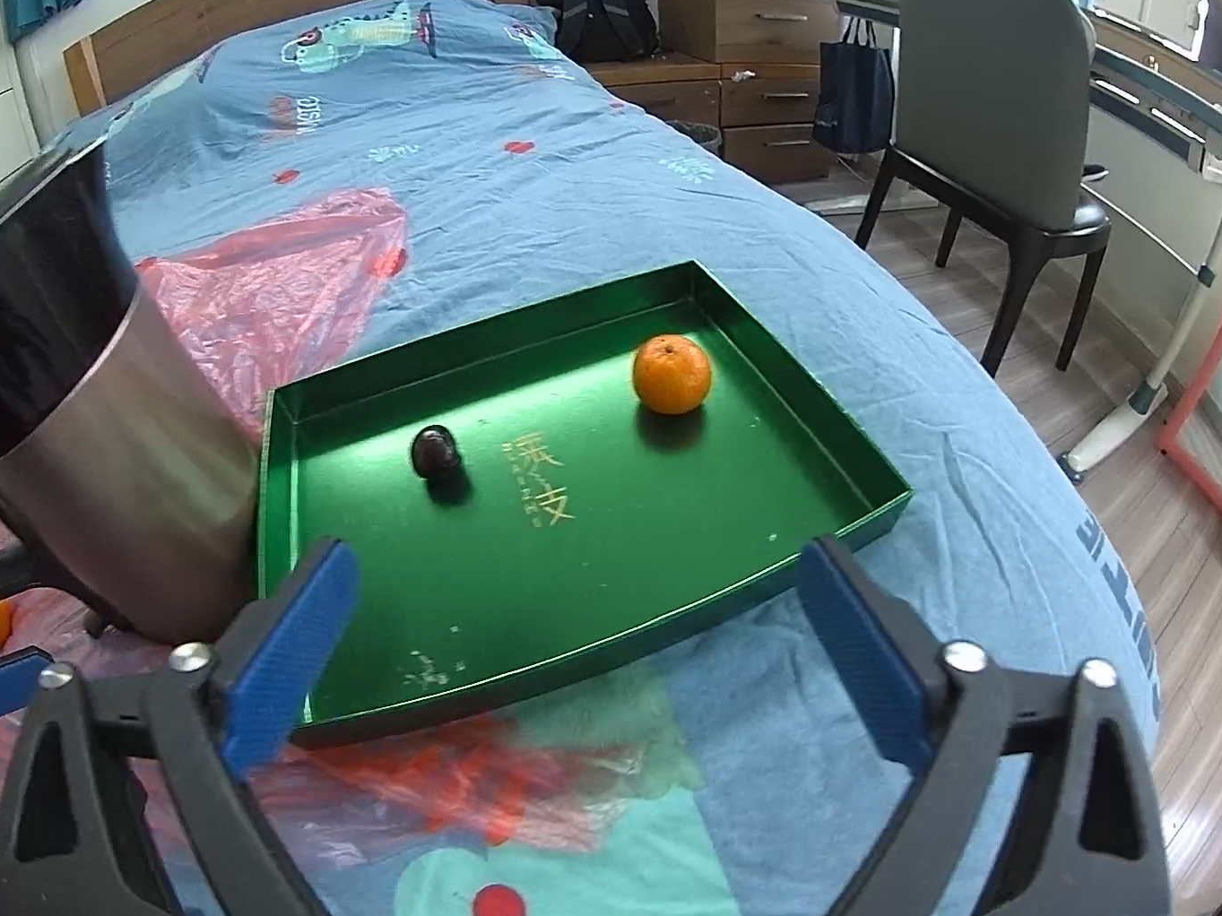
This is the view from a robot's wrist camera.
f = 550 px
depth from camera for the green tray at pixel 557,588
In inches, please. 9.5
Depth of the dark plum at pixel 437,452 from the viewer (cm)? 27.9
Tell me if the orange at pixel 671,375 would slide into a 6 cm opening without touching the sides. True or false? True.
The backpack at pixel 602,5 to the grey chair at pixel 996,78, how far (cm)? 115.0
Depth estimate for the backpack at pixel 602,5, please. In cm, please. 135.1
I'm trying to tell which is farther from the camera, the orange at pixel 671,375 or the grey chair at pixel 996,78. grey chair
